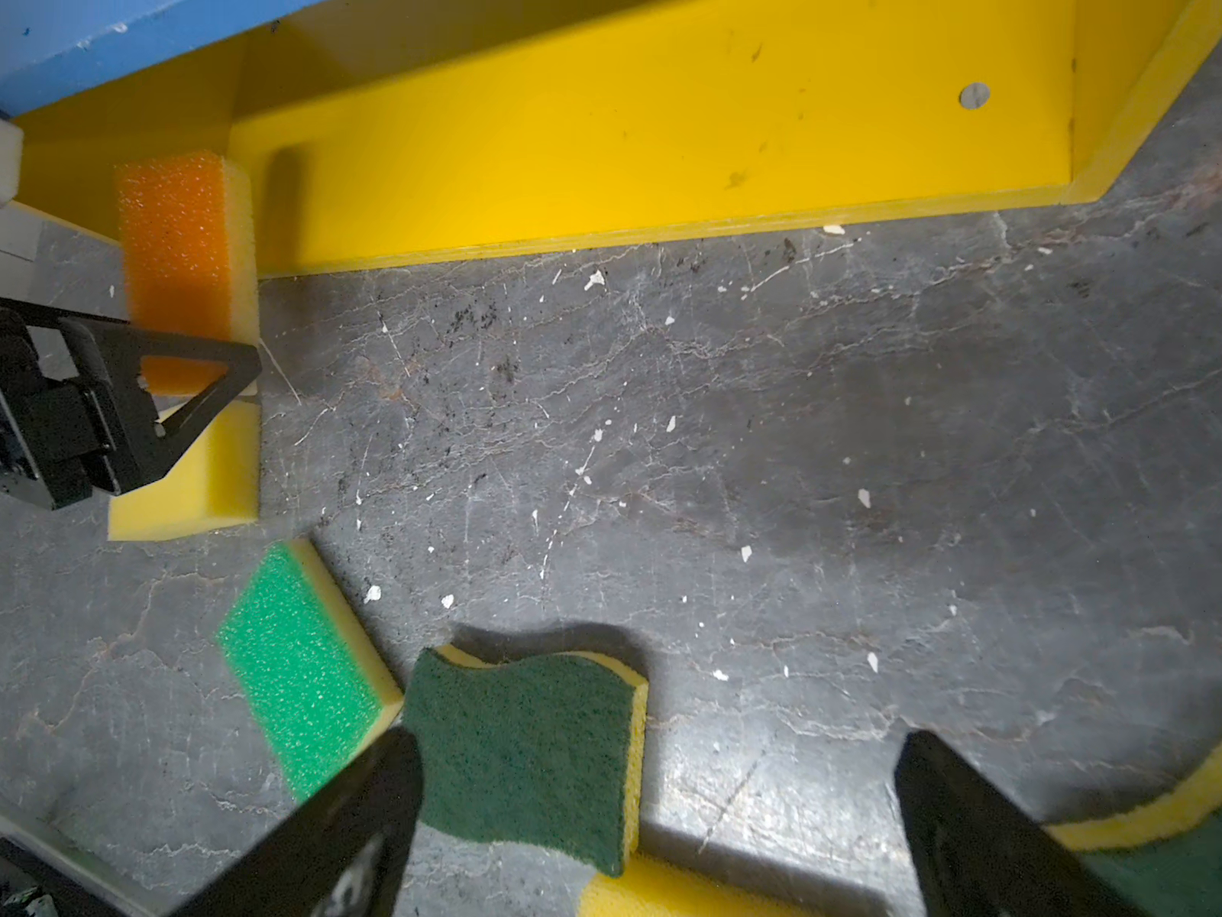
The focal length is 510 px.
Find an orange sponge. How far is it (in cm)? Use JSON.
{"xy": [186, 234], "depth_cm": 26.8}
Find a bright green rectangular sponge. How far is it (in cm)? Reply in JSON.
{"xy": [319, 685], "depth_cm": 26.0}
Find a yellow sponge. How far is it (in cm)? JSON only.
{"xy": [207, 494], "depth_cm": 30.0}
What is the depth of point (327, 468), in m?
0.306
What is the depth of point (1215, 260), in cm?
16.8
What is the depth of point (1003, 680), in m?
0.176
